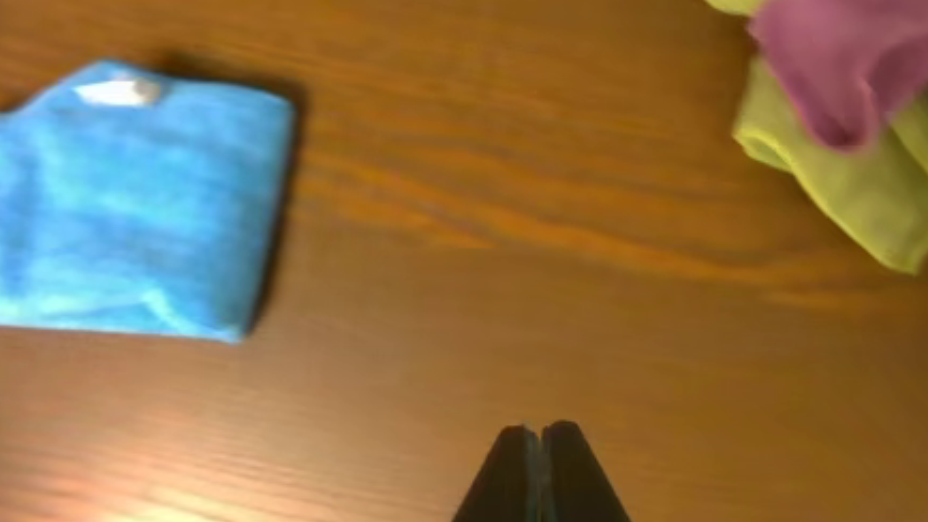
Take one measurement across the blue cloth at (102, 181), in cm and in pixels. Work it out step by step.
Actual span ≈ 12.7 cm
Edges: (92, 329), (111, 62)
Apparent span = √((111 - 92)² + (329 - 62)²) = 268 px
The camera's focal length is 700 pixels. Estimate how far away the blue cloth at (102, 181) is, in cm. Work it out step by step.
Distance = focal length · actual span / apparent span = 700 · 12.7 / 268 = 33.2 cm
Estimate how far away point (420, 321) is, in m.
0.363
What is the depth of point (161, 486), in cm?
34.1
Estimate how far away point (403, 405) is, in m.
0.356
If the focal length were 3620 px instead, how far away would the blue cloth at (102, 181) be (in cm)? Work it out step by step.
Distance = focal length · actual span / apparent span = 3620 · 12.7 / 268 = 171.5 cm
